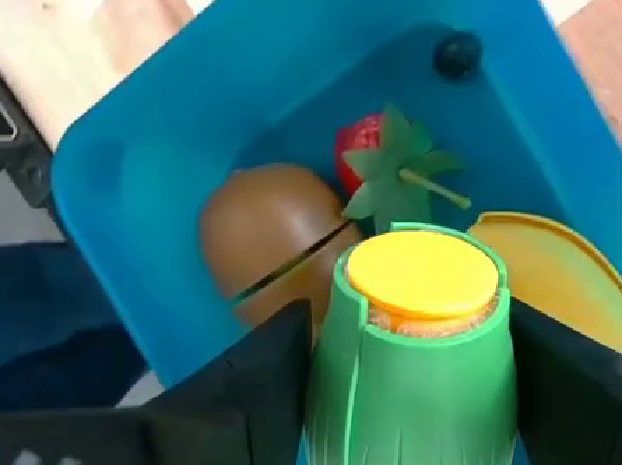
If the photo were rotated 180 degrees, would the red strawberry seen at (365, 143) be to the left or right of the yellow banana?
right

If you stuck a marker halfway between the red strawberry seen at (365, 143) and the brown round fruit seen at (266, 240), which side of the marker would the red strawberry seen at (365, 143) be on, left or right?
right

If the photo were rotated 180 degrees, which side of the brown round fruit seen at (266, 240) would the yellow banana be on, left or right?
left

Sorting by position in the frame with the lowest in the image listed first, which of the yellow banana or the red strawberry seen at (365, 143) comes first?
the yellow banana

